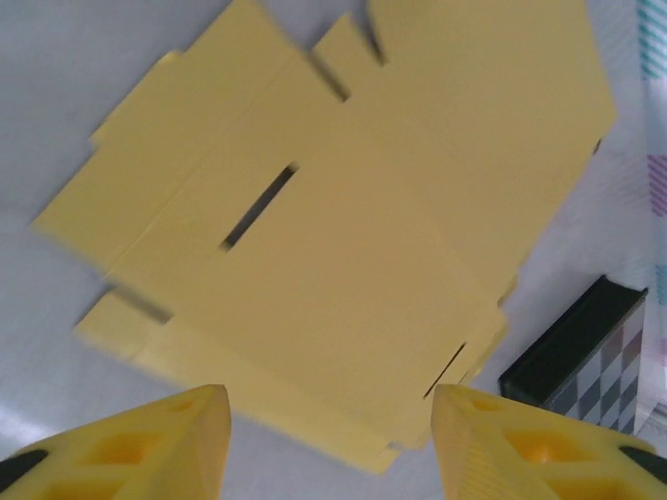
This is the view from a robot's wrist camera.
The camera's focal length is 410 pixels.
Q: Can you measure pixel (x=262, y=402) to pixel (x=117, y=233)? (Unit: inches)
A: 5.0 in or so.
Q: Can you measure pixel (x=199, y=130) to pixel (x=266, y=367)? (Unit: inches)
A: 5.2 in or so.
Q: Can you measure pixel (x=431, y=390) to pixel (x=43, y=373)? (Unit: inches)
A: 10.4 in or so.
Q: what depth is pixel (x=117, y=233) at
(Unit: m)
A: Close to 0.171 m.
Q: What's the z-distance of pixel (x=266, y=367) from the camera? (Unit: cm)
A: Roughly 23.3 cm.
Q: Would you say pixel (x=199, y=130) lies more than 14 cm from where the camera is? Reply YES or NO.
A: YES.
